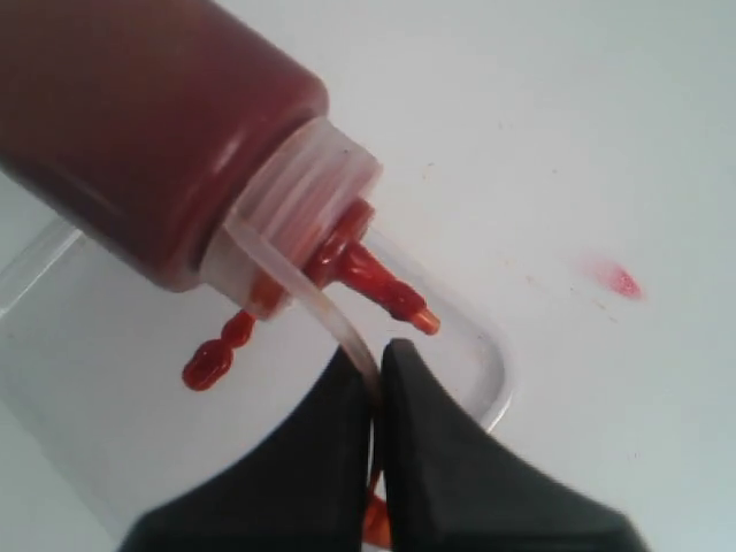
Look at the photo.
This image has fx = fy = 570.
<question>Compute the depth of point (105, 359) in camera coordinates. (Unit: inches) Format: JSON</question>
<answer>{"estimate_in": 12.2}</answer>
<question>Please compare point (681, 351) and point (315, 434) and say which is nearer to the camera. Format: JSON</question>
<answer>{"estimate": "point (315, 434)"}</answer>
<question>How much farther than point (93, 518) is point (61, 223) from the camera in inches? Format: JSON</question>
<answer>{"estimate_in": 2.1}</answer>
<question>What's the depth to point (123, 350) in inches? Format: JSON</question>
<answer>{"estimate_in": 12.2}</answer>
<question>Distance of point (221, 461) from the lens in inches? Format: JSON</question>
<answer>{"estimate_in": 11.2}</answer>
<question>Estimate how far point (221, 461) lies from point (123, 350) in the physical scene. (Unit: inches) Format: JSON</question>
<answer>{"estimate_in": 3.3}</answer>
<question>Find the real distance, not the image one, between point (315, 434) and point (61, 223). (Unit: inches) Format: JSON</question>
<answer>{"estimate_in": 12.5}</answer>
